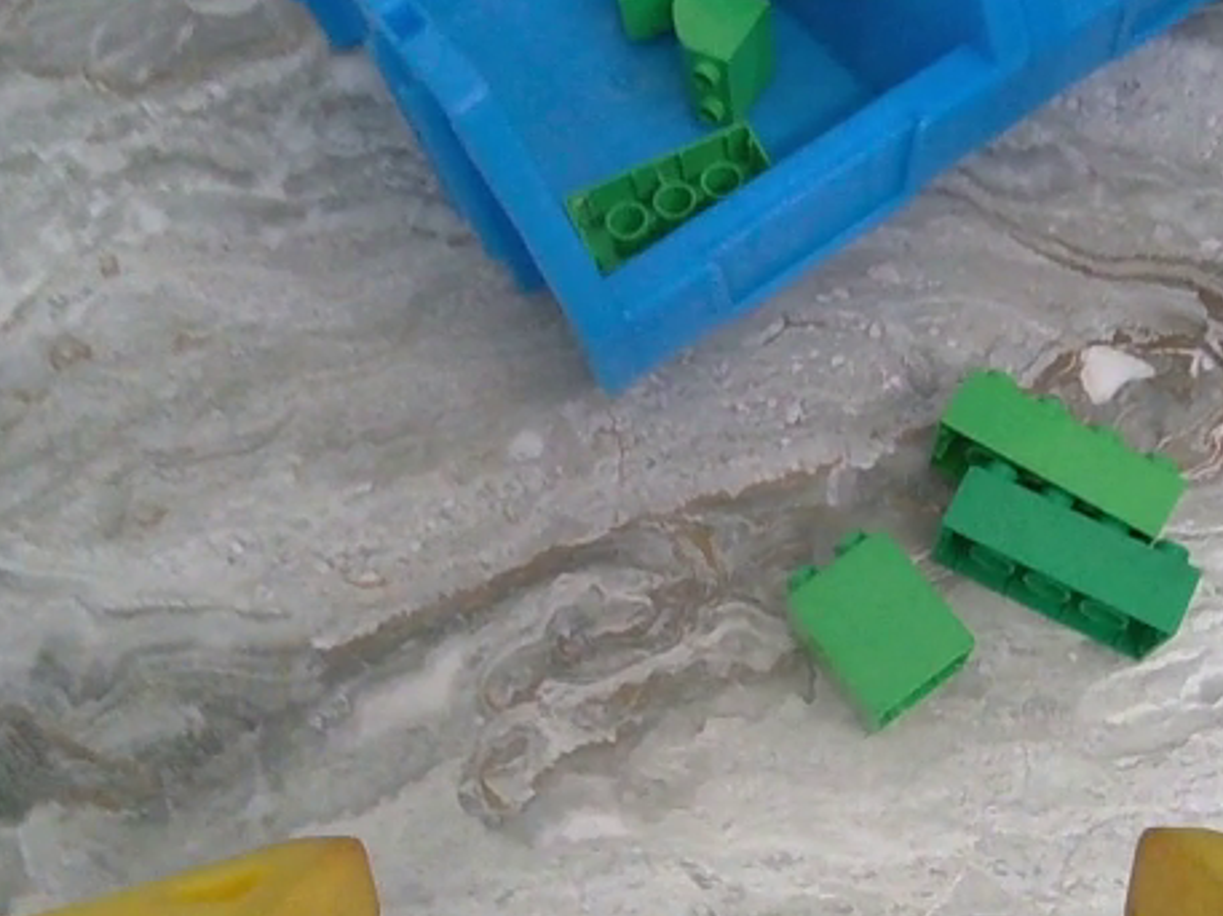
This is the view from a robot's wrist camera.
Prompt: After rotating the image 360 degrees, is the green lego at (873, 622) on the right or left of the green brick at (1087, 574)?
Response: left

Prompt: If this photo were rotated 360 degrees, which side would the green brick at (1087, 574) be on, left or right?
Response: right

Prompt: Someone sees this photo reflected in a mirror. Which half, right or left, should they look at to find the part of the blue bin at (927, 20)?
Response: left

